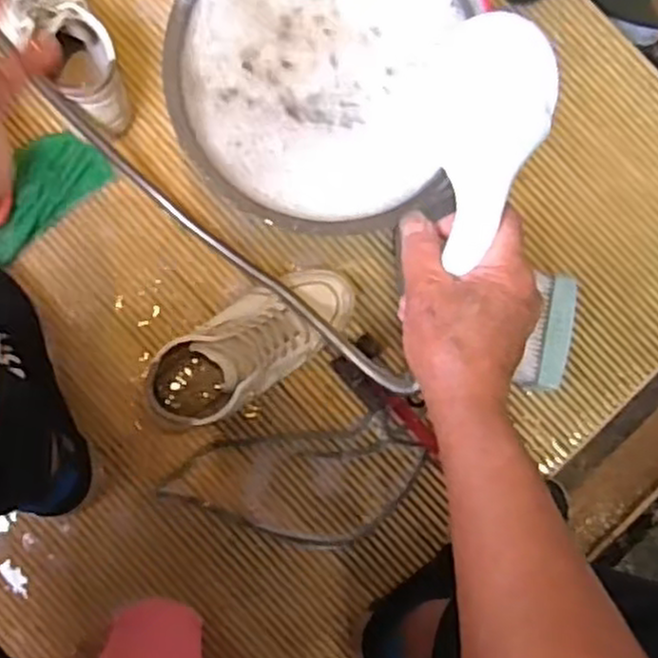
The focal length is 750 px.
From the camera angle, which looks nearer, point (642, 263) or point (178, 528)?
point (178, 528)

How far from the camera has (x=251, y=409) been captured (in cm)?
78.6

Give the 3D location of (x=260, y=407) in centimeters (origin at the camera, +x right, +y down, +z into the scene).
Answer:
(-7.5, 8.3, 78.6)

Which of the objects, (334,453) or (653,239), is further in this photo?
(653,239)

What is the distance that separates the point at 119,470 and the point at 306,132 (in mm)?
389

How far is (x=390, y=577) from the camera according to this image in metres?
0.793

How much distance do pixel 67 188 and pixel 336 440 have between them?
392 mm

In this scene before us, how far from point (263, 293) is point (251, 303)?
1.9cm

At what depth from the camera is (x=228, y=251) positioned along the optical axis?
0.797 metres

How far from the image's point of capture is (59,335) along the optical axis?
2.516 feet

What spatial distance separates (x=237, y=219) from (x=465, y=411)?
0.431 m

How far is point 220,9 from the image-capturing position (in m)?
0.652

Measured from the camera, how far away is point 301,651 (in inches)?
30.44

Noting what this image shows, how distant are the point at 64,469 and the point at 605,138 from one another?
679mm

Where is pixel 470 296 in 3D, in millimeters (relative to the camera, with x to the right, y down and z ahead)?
(83, -19, 465)

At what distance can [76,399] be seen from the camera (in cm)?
76.6

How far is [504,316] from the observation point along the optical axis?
1.506 feet

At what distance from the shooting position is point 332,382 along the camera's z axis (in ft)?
2.620

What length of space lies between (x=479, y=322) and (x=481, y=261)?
47 mm

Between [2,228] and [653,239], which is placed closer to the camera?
[2,228]

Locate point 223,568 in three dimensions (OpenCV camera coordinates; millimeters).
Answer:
(-112, 251, 774)
